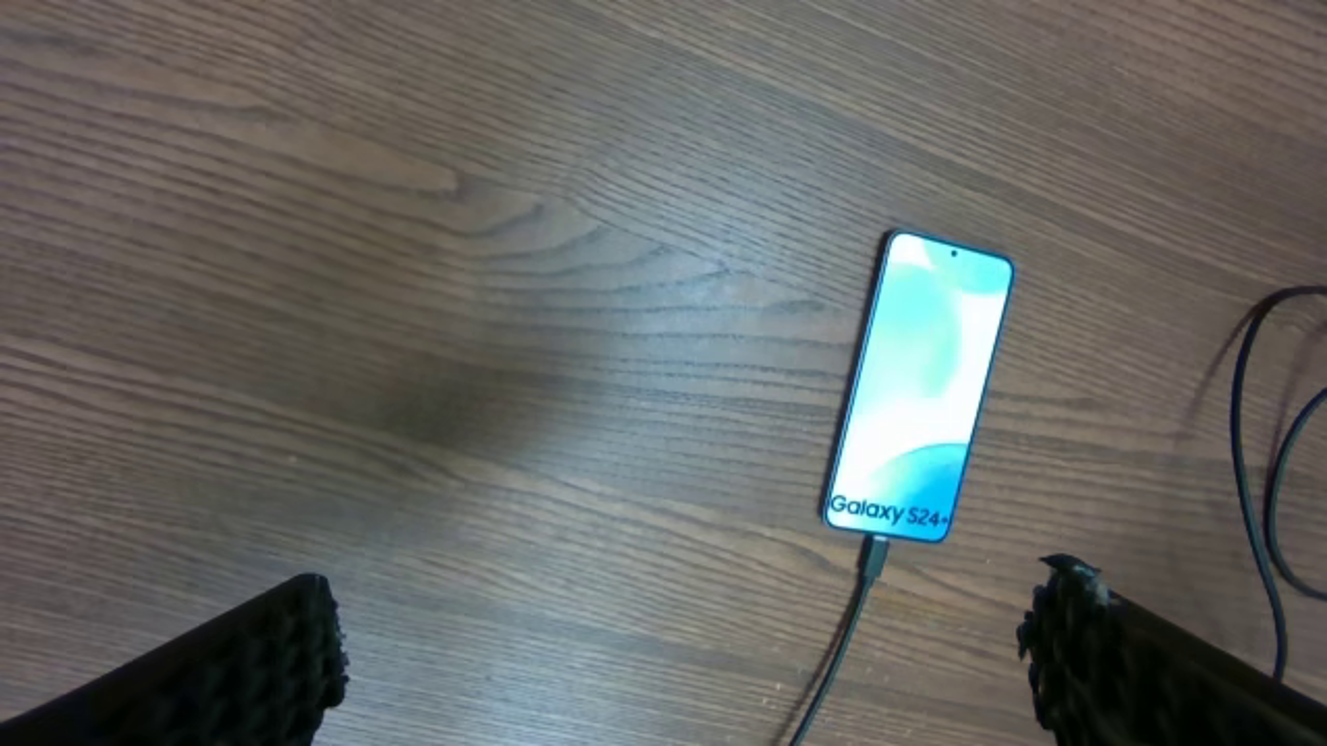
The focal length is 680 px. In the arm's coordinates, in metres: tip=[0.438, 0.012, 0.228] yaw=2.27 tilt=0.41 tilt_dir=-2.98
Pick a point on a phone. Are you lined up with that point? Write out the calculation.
Phone: pixel (927, 345)
Where the gripper would land: (557, 393)
Offset right in the picture ≈ 0.187 m
Offset up in the picture ≈ 0.023 m
Picture right, in the arm's axes = (cos(yaw), sin(yaw)) = (cos(2.27), sin(2.27)) = (-0.644, 0.765)
Picture up, in the arm's axes = (-sin(yaw), cos(yaw)) = (-0.765, -0.644)
Move = offset right × picture right + offset up × picture up = 0.187 × (-0.644, 0.765) + 0.023 × (-0.765, -0.644) = (-0.138, 0.128) m
Goal = tip + move = (0.438, 0.012) + (-0.138, 0.128) = (0.300, 0.140) m
Distance to move = √((-0.138)² + 0.128²) = 0.188 m
Lined up (within 0.02 m)? 0.188 ≥ 0.02, so no
